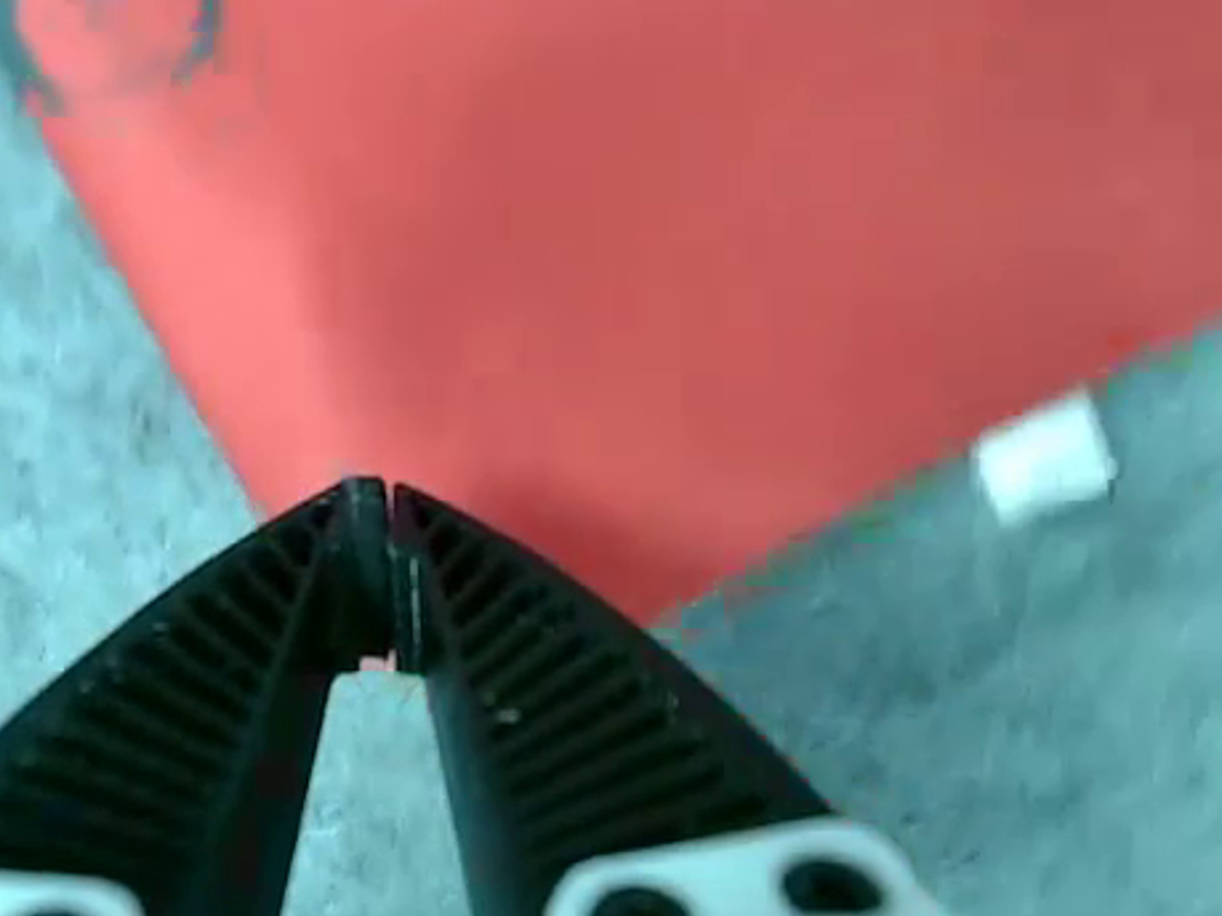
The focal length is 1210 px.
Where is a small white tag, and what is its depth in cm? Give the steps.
Position in the image: (1044, 461)
Opposite edges: (981, 484), (1103, 438)
Size in the image = √((1103 − 981)² + (484 − 438)²) = 130 px
Real size ≈ 2.0 cm
Distance from the camera = focal length × real size ÷ size in the image = 1210 × 2.0 ÷ 130 = 18.6 cm
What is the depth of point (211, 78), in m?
0.176
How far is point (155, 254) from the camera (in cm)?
18.1
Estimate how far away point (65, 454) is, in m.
0.185
